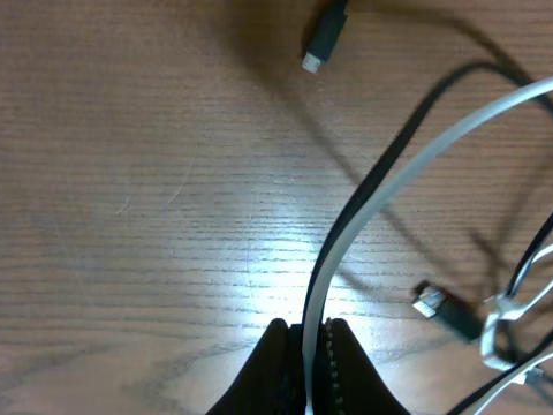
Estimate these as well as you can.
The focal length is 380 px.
- Let me know the depth of pixel x=229, y=253.
A: 192 millimeters
B: 114 millimeters
C: 324 millimeters
D: 546 millimeters
- A
- Using depth, how far is pixel x=437, y=338 from pixel x=485, y=281?
A: 94 millimeters
B: 9 millimeters
C: 20 millimeters
D: 43 millimeters
- D
- What's farther from the viewpoint: pixel x=190, y=48 or pixel x=437, y=338?
A: pixel x=437, y=338
B: pixel x=190, y=48
- A
- I want to know how far pixel x=46, y=187 is from the camera.
A: 183 millimeters
B: 63 millimeters
C: 107 millimeters
D: 311 millimeters
- A
